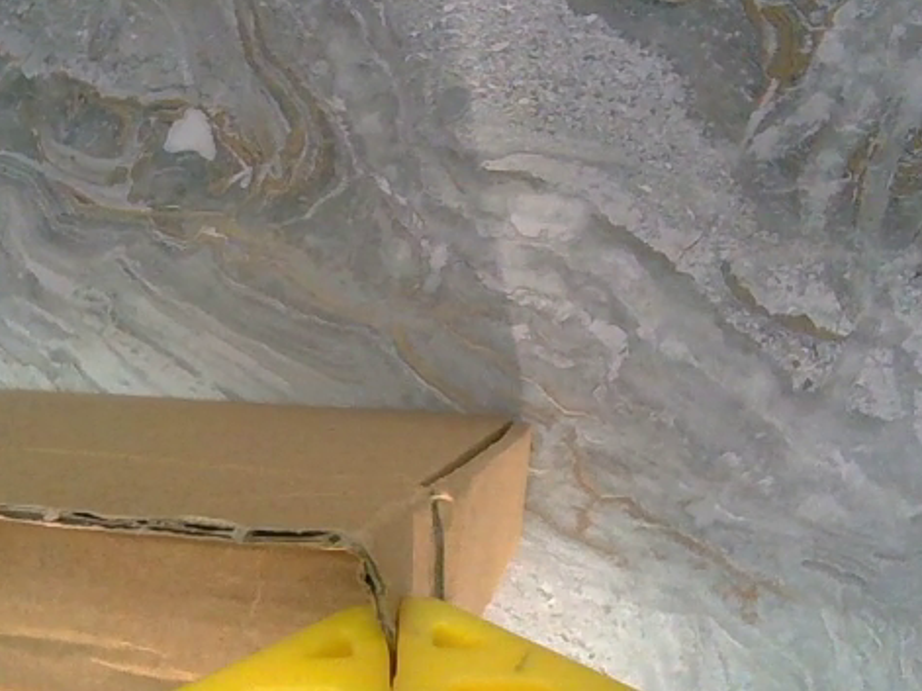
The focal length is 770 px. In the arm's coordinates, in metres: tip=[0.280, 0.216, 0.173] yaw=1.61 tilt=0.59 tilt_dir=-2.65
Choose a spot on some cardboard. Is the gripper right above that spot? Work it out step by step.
Cardboard: at (65, 549)
Spot straight below the gripper: (518, 516)
Offset right in the image ≈ -0.048 m
Offset up in the image ≈ 0.010 m, ignoring height (the point only appears below the landing spot because of the viewpoint)
Image right, in the arm's axes = (cos(yaw), sin(yaw)) = (cos(1.61), sin(1.61)) = (-0.039, 0.999)
Image up, in the arm's axes = (-sin(yaw), cos(yaw)) = (-0.999, -0.039)
Move = offset right × image right + offset up × image up = -0.048 × (-0.039, 0.999) + 0.010 × (-0.999, -0.039) = (-0.008, -0.048) m
Goal = tip + move = (0.280, 0.216) + (-0.008, -0.048) = (0.272, 0.168) m
Length of the move = √((-0.008)² + (-0.048)²) = 0.049 m
Lined up (within 0.02 m)? 0.049 ≥ 0.02, so no
